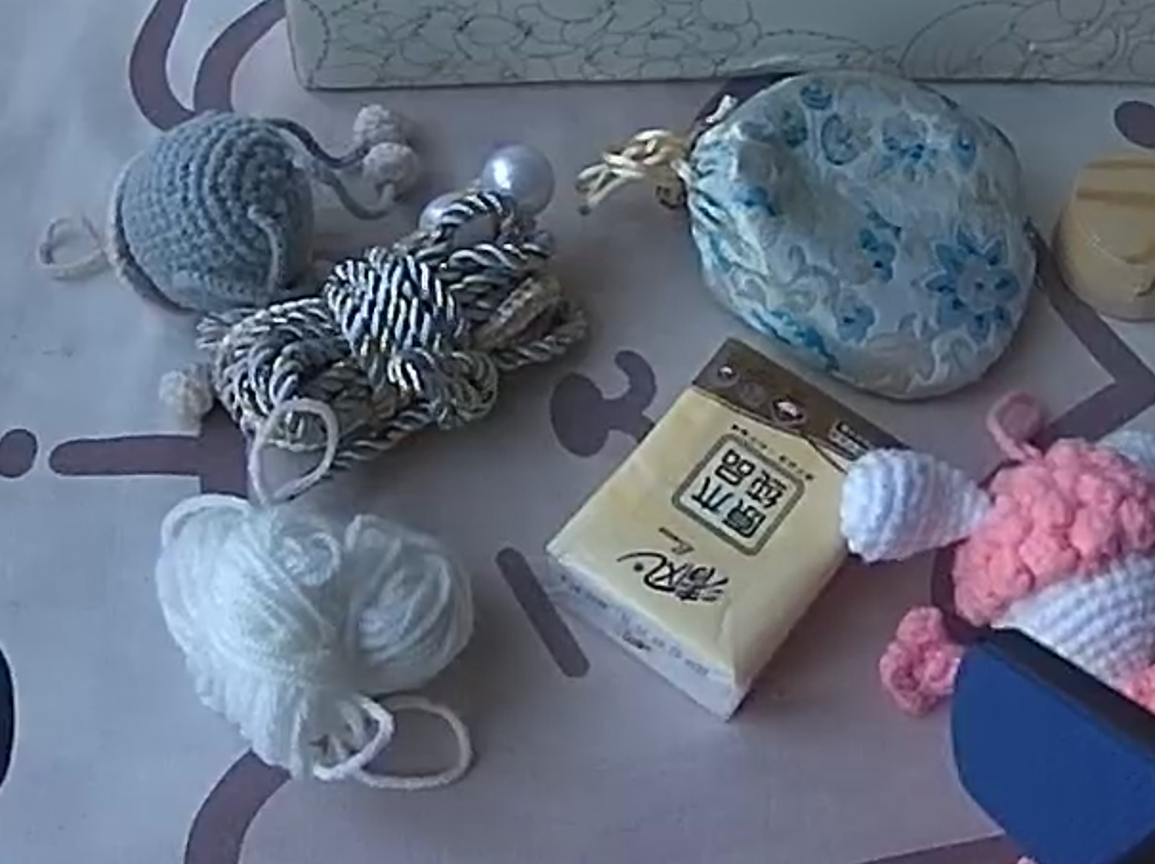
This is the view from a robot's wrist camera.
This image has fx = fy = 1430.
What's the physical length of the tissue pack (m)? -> 0.075
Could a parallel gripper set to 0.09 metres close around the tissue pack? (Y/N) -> Y
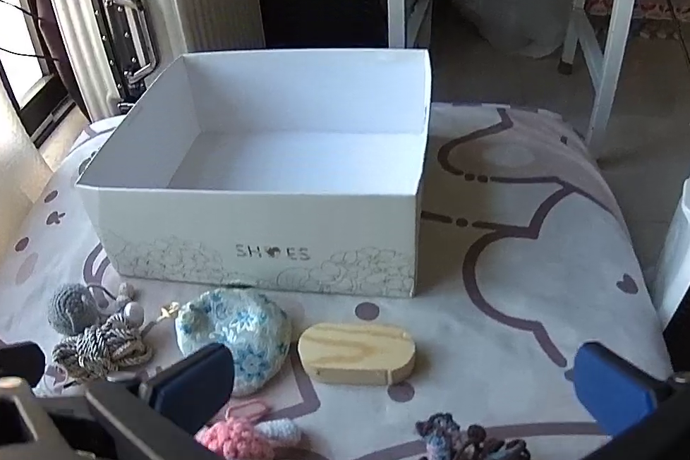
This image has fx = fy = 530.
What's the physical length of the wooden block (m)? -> 0.092
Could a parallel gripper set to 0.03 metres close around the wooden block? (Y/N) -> N
